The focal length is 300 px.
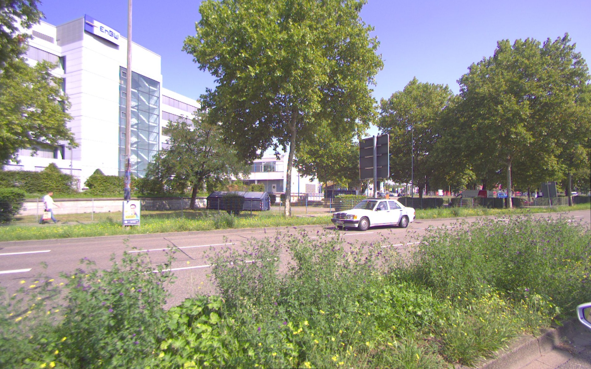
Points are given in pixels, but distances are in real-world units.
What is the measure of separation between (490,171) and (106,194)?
151ft

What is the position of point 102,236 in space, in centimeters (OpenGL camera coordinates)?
(-665, -161, -1032)

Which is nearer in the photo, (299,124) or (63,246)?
(63,246)

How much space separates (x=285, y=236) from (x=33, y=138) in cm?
3597

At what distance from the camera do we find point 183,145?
3080 centimetres

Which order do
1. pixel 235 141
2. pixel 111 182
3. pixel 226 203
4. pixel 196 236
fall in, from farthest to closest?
pixel 111 182, pixel 226 203, pixel 235 141, pixel 196 236

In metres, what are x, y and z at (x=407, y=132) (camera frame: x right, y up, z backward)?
(12.89, 6.14, -35.51)

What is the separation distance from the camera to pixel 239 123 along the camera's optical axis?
15.6 m

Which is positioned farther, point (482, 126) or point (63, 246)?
point (482, 126)

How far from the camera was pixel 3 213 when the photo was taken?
16.9m

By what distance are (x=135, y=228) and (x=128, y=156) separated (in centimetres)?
267

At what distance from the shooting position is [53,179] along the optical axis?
23.7 metres

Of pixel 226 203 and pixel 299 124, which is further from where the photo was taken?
pixel 226 203

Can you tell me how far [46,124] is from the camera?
88.4 feet

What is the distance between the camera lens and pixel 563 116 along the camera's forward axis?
26.6 meters

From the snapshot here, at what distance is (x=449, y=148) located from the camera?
93.3ft

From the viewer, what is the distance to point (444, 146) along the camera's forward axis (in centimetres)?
2855

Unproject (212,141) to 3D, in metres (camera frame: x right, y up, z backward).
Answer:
(-7.56, 3.84, -26.89)

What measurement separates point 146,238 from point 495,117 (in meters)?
26.1

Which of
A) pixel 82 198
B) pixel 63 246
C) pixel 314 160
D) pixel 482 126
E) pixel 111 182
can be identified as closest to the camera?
pixel 63 246

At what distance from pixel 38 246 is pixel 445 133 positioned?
1216 inches

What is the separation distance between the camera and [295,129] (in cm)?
1755

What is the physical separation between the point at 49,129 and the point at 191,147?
12867 mm
